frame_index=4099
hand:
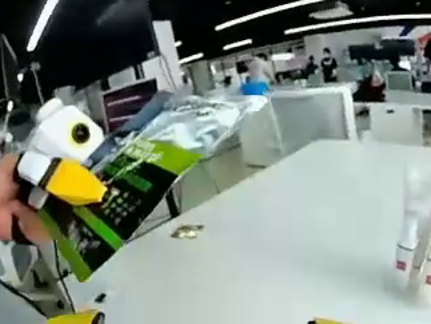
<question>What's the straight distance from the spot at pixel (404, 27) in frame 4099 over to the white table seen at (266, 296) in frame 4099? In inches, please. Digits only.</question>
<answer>229.2</answer>
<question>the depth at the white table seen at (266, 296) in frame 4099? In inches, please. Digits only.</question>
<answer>15.0</answer>
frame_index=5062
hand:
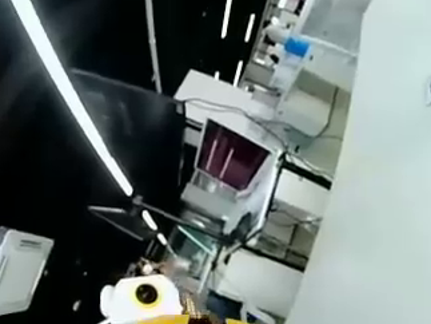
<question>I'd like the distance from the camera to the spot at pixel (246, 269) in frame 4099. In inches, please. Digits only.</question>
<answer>17.9</answer>
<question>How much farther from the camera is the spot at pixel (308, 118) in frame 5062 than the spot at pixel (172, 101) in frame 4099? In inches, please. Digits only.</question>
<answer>136.1</answer>
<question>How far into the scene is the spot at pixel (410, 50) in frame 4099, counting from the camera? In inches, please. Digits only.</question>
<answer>150.0</answer>
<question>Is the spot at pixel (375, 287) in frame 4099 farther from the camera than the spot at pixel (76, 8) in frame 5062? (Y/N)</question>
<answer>N</answer>
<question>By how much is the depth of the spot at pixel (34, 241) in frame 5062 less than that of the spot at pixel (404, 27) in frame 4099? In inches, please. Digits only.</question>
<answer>67.9</answer>
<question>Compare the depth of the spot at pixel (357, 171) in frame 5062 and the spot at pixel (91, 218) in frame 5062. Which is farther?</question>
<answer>spot at pixel (91, 218) in frame 5062</answer>
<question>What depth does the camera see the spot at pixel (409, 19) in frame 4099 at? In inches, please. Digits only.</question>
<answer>160.3</answer>
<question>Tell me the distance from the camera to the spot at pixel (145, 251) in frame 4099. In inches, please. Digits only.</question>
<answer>22.4</answer>
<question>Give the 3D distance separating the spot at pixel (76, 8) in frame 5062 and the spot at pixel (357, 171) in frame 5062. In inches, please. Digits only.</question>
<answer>103.0</answer>
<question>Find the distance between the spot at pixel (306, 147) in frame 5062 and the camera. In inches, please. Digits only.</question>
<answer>169.4</answer>
